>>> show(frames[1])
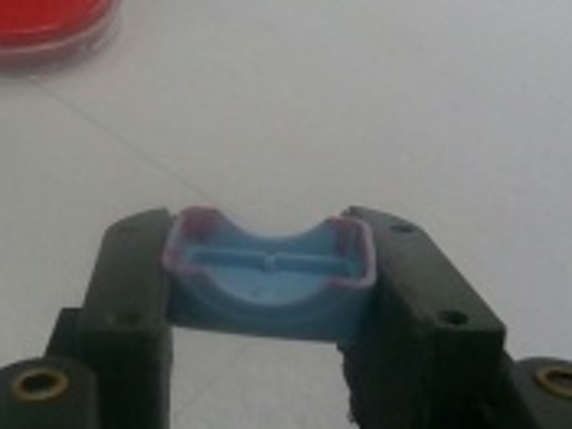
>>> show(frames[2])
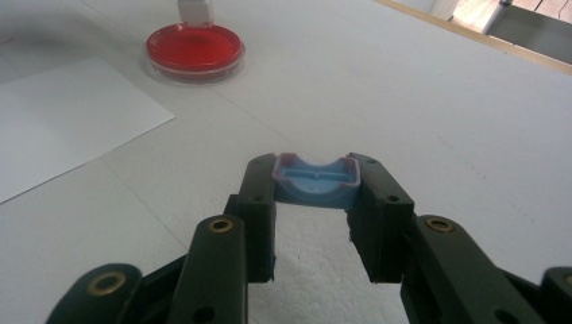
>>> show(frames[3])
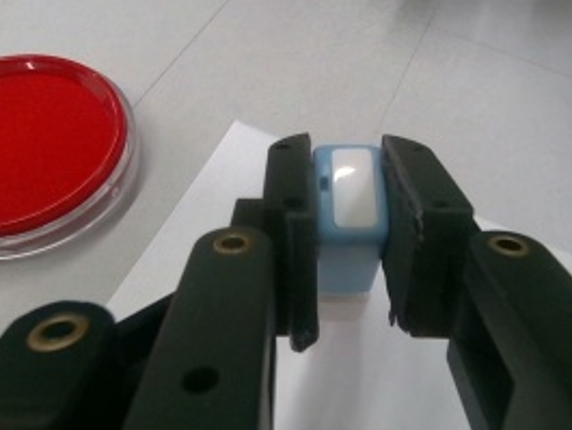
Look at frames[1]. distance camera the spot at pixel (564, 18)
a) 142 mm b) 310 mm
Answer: b
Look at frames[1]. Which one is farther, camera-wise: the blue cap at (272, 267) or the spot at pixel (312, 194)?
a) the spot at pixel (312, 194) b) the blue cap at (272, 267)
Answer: a
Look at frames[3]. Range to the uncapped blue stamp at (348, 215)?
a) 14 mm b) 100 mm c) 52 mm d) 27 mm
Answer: b
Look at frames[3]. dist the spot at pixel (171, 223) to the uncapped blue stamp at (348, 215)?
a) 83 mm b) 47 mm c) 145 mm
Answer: a
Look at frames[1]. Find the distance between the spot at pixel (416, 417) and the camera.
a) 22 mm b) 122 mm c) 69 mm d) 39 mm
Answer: c
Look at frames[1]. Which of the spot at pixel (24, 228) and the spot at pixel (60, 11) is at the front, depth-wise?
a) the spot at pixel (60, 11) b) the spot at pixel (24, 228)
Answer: b
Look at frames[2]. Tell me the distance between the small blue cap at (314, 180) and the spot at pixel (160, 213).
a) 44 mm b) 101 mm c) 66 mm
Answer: b
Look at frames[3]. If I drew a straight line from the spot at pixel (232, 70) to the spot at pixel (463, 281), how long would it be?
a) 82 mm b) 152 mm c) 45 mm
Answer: b
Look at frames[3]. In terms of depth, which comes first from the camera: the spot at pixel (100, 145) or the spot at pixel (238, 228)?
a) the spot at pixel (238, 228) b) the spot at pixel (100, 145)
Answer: a
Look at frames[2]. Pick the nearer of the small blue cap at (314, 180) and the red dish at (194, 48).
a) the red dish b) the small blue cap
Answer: b
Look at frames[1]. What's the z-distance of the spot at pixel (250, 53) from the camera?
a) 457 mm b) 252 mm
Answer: b
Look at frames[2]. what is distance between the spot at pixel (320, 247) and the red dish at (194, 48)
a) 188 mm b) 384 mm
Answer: a
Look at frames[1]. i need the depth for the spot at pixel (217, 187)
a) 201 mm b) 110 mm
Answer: a
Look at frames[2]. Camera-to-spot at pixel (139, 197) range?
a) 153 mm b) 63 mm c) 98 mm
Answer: a
